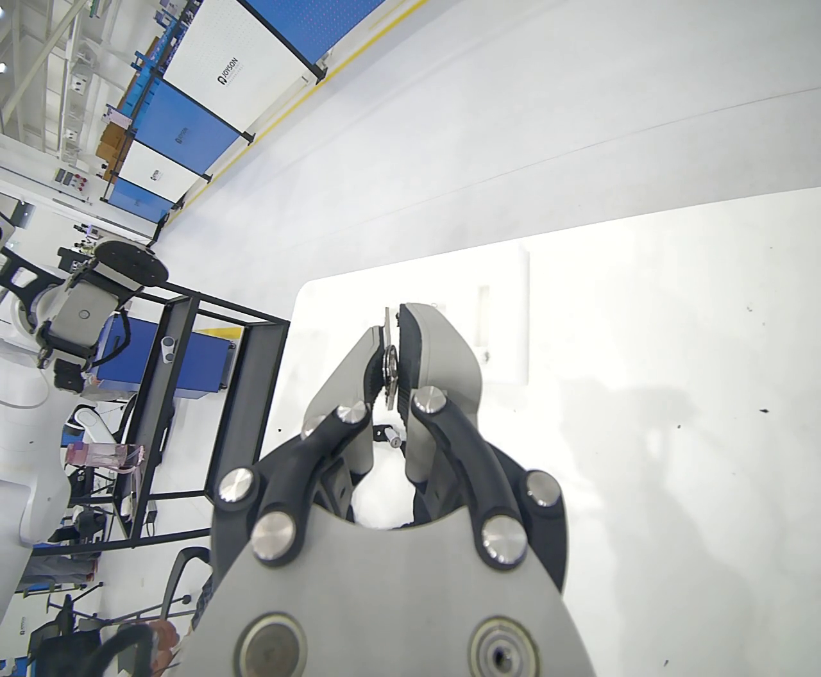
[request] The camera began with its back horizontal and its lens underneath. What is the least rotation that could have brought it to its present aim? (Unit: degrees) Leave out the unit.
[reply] 38
